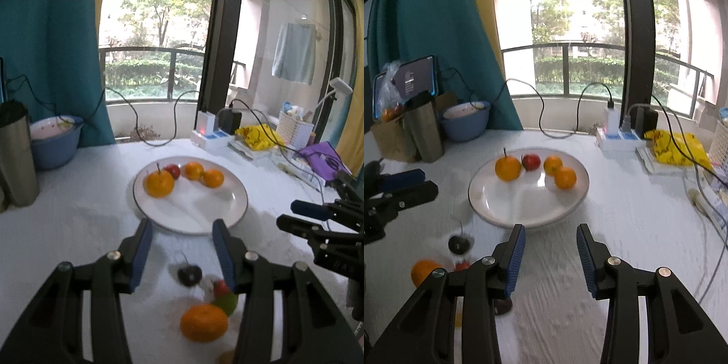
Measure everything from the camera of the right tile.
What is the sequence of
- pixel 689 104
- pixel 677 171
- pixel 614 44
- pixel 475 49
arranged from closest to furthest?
pixel 677 171, pixel 475 49, pixel 614 44, pixel 689 104

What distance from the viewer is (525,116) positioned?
1.916 m

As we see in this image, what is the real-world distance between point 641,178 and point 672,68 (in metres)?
1.915

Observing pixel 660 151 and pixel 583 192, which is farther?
pixel 660 151

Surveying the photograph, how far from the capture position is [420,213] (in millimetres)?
235

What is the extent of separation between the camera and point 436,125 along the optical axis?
1.087 feet

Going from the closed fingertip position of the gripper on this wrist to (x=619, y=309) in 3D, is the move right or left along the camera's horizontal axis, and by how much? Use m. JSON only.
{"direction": "right", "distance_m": 0.022}

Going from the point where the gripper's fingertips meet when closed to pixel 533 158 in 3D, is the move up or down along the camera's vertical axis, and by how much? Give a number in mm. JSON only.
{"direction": "up", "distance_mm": 77}

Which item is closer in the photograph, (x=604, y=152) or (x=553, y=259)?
(x=553, y=259)

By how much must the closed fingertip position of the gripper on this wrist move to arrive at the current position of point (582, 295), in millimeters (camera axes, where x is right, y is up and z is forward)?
(31, -77, 14)

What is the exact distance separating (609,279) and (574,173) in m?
0.189

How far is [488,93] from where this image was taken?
0.399 m

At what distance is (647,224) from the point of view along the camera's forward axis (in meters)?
0.199

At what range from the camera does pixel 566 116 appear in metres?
1.791

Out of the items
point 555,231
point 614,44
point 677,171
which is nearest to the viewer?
point 555,231

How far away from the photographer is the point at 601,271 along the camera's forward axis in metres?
0.071

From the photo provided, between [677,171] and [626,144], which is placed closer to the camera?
[677,171]

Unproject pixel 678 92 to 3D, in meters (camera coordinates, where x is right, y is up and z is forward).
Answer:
(1.479, 1.015, 1.307)

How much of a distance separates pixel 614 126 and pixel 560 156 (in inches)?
6.00

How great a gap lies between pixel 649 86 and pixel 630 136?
0.162 meters

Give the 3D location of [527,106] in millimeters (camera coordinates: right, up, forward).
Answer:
(-214, 865, 1840)

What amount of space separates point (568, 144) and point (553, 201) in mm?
187

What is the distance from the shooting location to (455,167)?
1.099ft

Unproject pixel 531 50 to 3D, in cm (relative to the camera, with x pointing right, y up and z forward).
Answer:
(-17.3, 145.1, 148.5)

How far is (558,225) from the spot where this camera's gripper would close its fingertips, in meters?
0.088

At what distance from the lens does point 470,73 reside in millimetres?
417

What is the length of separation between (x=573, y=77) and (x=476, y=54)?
5.225 feet
